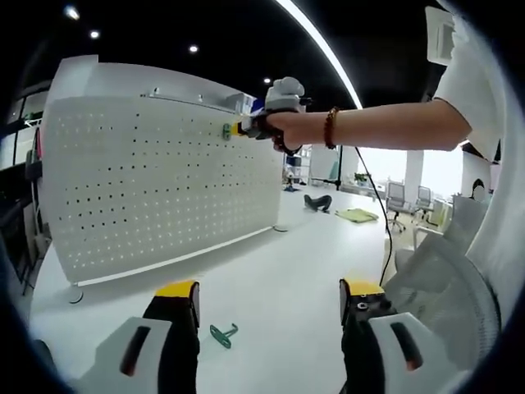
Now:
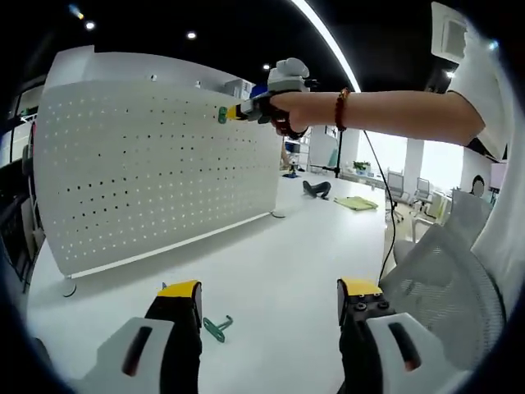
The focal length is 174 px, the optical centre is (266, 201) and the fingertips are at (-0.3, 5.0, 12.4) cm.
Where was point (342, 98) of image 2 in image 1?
[331, 118]
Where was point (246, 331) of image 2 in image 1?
[251, 338]
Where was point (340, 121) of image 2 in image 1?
[329, 139]
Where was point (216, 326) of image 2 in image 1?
[223, 333]
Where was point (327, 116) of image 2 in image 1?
[318, 134]
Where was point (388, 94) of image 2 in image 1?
[376, 109]
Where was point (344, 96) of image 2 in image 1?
[332, 115]
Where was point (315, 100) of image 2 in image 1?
[307, 120]
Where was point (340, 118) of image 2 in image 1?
[330, 136]
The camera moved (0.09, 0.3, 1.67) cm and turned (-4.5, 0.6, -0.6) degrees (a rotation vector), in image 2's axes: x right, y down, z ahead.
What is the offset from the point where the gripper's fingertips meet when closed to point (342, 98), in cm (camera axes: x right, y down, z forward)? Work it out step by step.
In image 1: (331, 118)
Lens distortion: too large to triangulate
Depth by eye ≈ 19.3 cm
Right of the camera ≈ 10.5 cm
Down from the camera ≈ -14.1 cm
From the fingertips = (right, down, depth) - fingertips = (10.5, -14.1, 19.3) - (-0.3, 5.0, 12.4) = (10.8, -19.1, 6.9) cm
Is that point where the fingertips would close? no
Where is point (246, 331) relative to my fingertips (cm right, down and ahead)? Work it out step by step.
In image 1: (251, 338)
Lens distortion: too large to triangulate
Depth by eye ≈ 19.5 cm
Right of the camera ≈ -2.8 cm
Down from the camera ≈ 18.5 cm
From the fingertips = (right, down, depth) - fingertips = (-2.8, 18.5, 19.5) - (-0.3, 5.0, 12.4) = (-2.5, 13.5, 7.1) cm
Is that point where the fingertips would close? no
